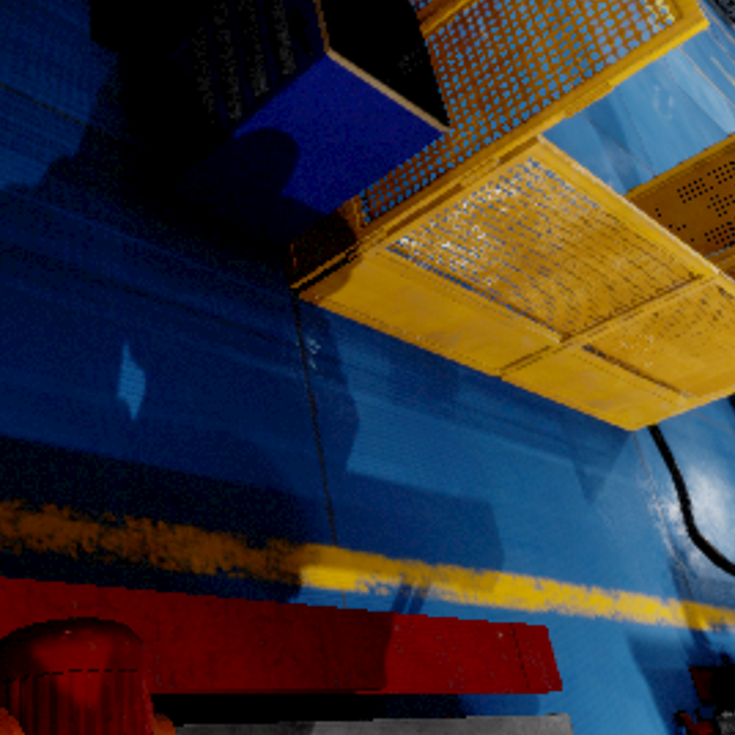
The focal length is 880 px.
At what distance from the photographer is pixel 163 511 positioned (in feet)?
11.2

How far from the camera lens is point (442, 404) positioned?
5484 millimetres

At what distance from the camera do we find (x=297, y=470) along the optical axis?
4157 mm

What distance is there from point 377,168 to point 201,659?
247cm

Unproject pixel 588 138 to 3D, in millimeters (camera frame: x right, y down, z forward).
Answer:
(2499, -2713, 10780)

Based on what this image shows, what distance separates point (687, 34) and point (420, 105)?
104cm

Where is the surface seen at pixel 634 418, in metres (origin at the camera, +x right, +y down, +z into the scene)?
(2.05, 0.38, 7.47)

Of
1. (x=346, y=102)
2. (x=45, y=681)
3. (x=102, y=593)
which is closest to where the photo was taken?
(x=45, y=681)

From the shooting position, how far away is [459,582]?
4.82 meters

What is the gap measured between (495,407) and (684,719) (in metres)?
2.26

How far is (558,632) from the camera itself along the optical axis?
5398 mm

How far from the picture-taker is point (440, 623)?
348cm

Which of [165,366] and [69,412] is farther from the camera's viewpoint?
[165,366]

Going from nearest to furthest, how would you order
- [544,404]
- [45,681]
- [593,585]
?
[45,681] < [593,585] < [544,404]

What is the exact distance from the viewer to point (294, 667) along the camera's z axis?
2.78m

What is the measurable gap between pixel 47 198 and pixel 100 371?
32.1 inches

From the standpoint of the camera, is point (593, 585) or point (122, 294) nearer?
point (122, 294)

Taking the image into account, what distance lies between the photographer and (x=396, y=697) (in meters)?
4.05

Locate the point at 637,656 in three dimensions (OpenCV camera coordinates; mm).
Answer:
(1654, 1826, 6039)

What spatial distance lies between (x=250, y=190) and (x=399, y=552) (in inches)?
76.3

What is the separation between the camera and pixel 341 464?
4440mm

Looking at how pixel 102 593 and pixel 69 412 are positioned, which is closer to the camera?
pixel 102 593

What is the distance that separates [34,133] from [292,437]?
6.06 feet
